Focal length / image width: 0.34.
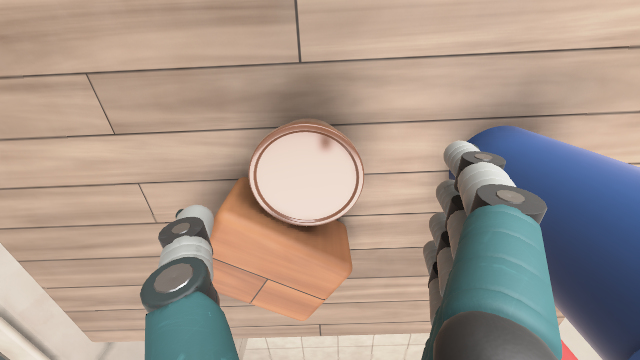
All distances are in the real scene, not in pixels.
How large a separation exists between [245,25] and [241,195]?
0.155m

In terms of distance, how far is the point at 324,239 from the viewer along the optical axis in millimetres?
255

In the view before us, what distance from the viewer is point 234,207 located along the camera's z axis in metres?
0.220

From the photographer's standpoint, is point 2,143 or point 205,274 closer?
point 205,274

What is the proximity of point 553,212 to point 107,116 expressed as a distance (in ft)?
1.284

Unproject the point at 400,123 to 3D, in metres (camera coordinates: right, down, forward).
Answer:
(0.085, -0.059, 0.248)

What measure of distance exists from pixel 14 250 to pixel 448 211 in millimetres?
546

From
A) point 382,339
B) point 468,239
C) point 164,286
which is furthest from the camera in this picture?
point 382,339

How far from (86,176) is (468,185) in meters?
0.380

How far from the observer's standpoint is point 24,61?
8.60 inches

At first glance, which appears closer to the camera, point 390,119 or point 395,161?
point 390,119

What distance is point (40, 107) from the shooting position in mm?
238

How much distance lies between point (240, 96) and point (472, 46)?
0.222 metres

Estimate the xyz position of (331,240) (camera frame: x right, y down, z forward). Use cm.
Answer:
(1.3, 6.7, 26.0)

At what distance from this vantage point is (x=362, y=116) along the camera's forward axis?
0.801ft

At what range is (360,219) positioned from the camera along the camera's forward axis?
0.308 metres

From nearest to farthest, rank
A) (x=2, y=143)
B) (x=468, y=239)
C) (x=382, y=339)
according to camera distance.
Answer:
(x=468, y=239)
(x=2, y=143)
(x=382, y=339)

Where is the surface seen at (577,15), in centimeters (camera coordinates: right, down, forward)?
(22.2, -14.2, 20.3)

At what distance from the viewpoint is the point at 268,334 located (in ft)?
1.431

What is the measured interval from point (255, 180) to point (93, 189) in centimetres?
22.8

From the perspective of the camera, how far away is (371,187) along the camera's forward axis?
285 mm

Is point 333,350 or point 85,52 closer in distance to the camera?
point 85,52

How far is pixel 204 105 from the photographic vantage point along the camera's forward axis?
23.8 cm
